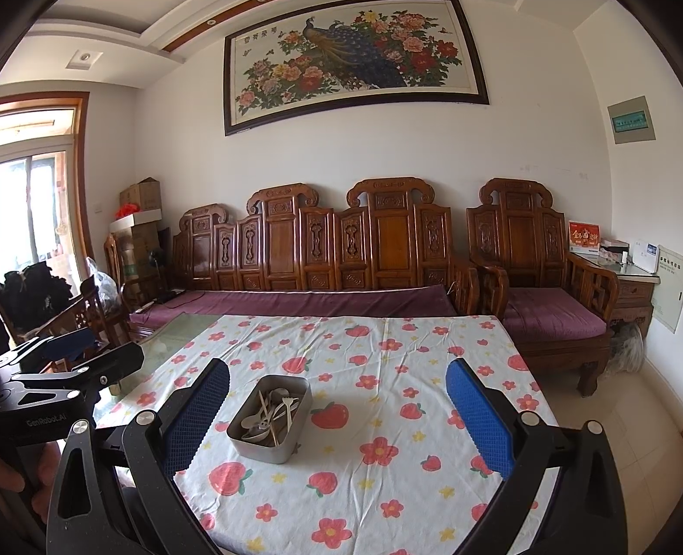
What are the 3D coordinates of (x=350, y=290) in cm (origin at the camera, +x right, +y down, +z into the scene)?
(5.4, 7.4, 157.3)

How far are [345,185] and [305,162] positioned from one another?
0.998 feet

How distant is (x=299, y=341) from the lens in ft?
2.742

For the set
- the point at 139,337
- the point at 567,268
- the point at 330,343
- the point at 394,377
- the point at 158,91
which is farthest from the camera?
the point at 158,91

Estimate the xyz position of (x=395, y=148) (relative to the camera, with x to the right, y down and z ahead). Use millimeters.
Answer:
(326, -779, 1466)

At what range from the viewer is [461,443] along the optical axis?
1.281ft

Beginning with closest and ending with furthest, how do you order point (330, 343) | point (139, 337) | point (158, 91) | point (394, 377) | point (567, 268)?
point (394, 377)
point (330, 343)
point (567, 268)
point (139, 337)
point (158, 91)

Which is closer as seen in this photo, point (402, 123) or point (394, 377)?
point (394, 377)

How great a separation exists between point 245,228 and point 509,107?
1.967 metres

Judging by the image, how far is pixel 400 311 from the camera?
1.211 meters

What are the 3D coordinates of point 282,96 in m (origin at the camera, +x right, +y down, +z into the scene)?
(-0.393, -1.231, 1.485)

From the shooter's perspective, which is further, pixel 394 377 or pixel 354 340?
pixel 354 340

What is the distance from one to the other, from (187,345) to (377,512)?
83.6 centimetres

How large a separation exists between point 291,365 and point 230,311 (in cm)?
83.8

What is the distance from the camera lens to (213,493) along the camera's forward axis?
1.011 feet

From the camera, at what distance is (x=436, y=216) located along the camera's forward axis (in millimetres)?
1457

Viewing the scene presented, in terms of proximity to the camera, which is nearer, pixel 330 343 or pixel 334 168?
pixel 330 343

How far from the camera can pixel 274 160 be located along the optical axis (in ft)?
5.406

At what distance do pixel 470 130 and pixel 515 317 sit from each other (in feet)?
3.698

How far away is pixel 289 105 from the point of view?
58.99 inches

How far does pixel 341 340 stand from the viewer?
814 mm

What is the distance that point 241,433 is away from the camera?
0.441 metres

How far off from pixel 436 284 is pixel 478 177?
0.713 m
